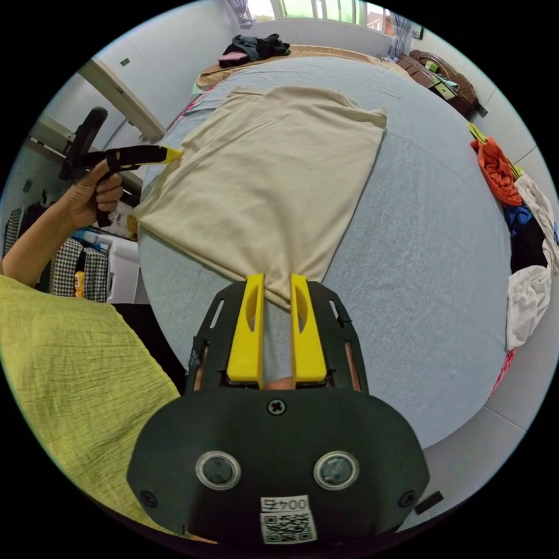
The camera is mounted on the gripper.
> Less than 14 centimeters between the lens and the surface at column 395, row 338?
no
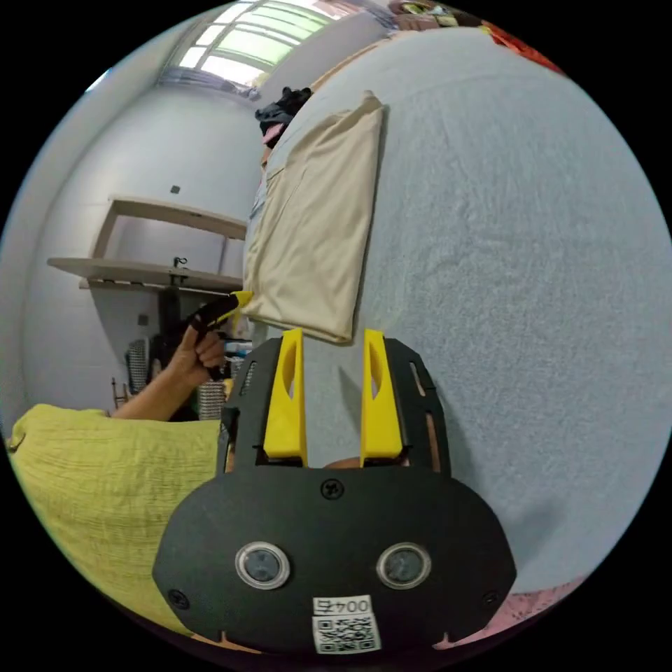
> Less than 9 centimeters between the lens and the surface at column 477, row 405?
no
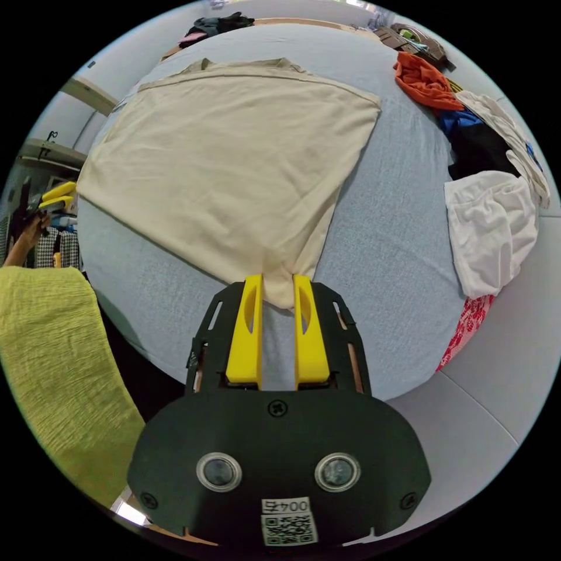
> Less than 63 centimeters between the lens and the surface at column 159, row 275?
yes
